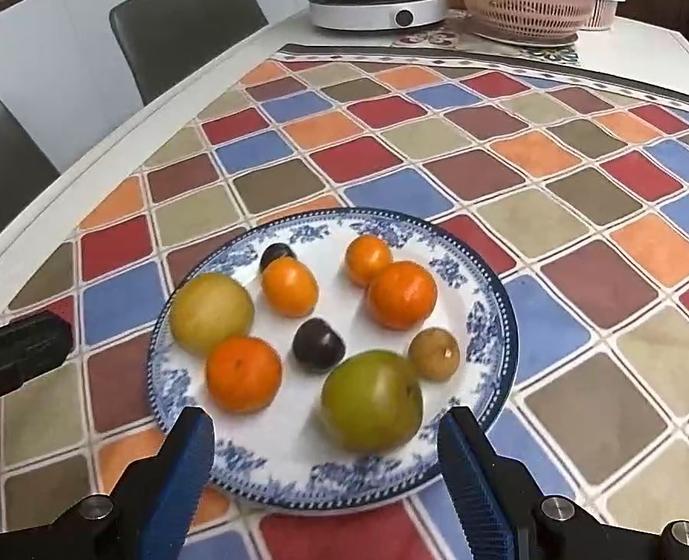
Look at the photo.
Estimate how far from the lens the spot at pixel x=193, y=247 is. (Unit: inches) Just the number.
14
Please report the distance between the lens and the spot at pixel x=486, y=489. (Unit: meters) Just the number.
0.08
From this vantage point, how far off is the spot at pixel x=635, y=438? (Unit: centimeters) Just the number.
21
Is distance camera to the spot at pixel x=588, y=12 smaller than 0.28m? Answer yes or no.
no
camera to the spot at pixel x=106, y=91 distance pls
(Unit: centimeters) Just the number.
104
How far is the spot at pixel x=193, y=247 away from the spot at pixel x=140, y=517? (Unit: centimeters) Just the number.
30
